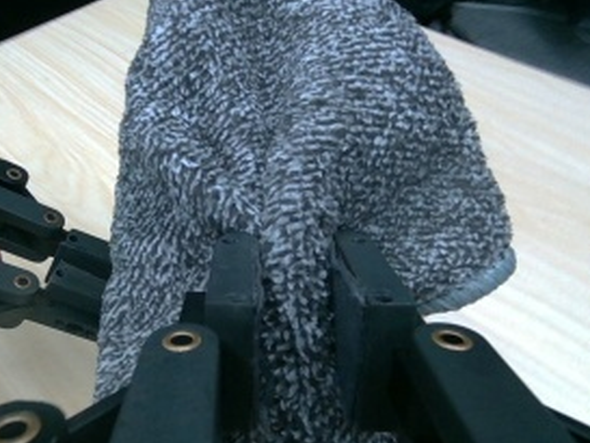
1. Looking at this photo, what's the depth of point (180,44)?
Approx. 11.5 centimeters.
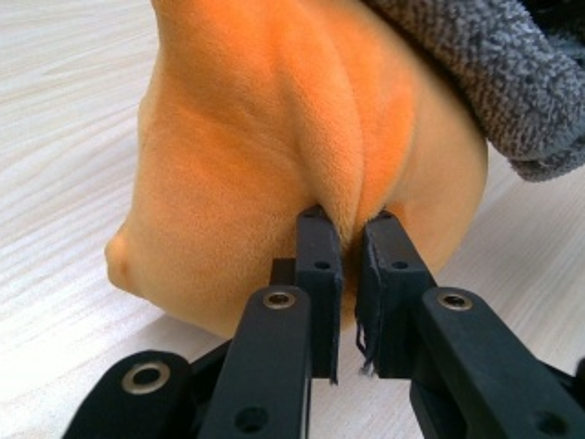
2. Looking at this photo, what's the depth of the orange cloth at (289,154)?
Approx. 9.2 centimeters.
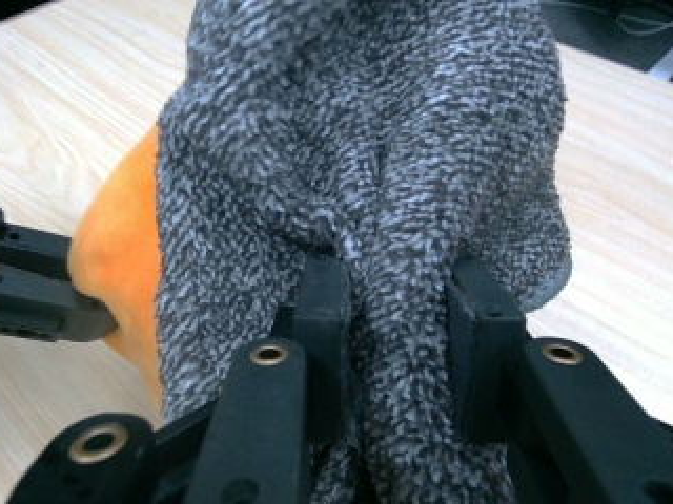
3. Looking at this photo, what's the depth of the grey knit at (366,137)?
Approx. 9.4 centimeters.
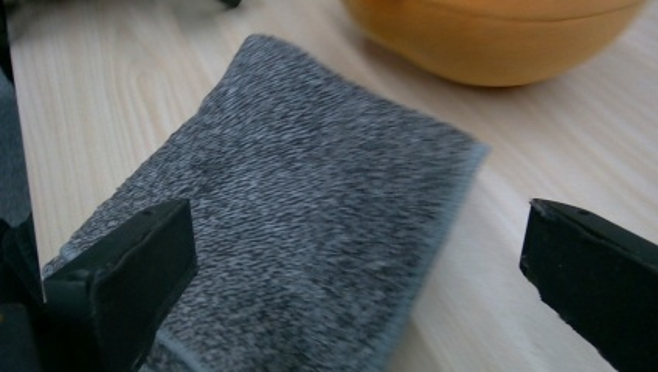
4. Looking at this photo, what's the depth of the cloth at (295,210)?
Approx. 15.3 centimeters.
